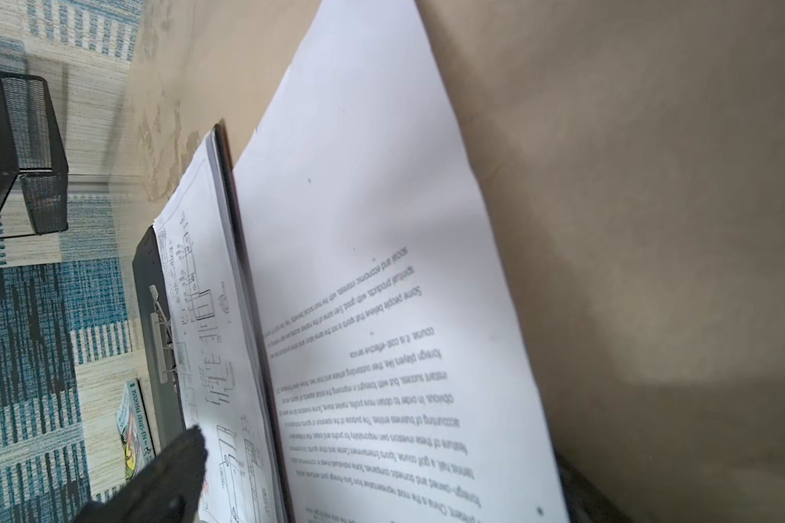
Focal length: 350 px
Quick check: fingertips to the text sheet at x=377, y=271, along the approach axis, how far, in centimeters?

5.6 cm

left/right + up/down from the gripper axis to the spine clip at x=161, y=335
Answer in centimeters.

Left by 22.8 cm, down by 17.6 cm

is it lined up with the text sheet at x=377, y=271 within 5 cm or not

Yes

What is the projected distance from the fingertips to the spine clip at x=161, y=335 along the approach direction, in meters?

0.268 m

